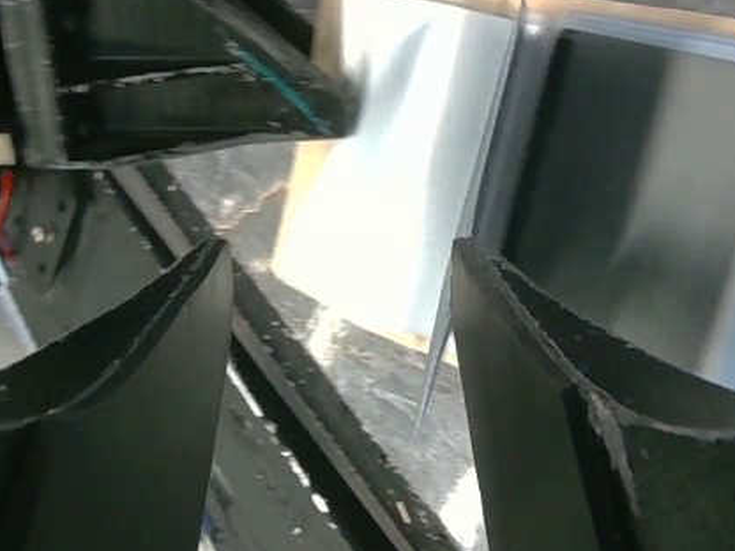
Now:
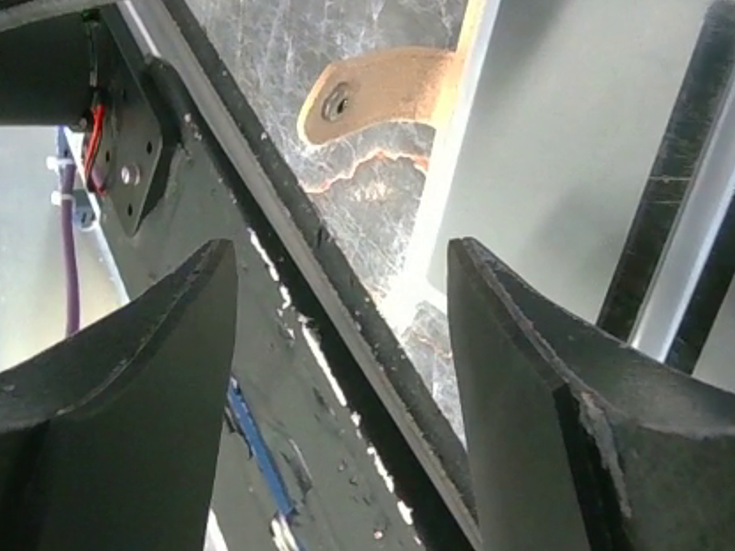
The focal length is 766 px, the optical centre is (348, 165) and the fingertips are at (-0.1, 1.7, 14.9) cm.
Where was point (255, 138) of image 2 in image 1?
[164, 191]
